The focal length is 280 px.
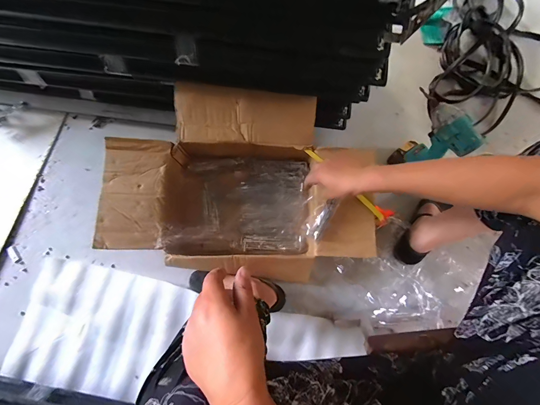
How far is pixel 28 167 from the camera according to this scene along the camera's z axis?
0.836 metres

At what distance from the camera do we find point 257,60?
0.540 metres

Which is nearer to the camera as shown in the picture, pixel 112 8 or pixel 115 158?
pixel 112 8

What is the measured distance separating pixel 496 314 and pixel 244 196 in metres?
0.593

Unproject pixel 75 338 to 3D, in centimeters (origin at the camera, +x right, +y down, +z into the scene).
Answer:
(-49.9, 34.9, 70.7)

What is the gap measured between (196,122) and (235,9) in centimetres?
29.4

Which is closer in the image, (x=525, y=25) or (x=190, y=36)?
(x=190, y=36)

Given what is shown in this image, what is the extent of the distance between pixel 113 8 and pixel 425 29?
3.274ft

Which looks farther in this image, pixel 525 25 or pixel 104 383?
pixel 525 25

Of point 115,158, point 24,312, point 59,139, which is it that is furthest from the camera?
point 59,139

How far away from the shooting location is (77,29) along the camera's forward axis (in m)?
0.522

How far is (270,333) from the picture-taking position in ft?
2.342

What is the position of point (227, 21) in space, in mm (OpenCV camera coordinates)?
(-72, -305, 464)

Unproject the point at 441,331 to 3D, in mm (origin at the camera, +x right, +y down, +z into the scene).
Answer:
(301, 228, 484)

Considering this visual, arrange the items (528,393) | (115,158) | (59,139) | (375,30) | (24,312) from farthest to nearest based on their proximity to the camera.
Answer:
(59,139) > (24,312) > (115,158) > (375,30) > (528,393)

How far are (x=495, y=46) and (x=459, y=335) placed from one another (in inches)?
38.00

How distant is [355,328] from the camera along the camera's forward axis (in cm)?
70.9

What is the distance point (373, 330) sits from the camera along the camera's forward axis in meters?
0.687

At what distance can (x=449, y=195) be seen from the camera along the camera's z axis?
15.08 inches

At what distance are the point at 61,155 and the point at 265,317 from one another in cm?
79.4

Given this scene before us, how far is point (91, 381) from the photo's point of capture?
0.664 metres

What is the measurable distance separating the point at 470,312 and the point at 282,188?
0.504m

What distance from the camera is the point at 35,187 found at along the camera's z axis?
820 millimetres
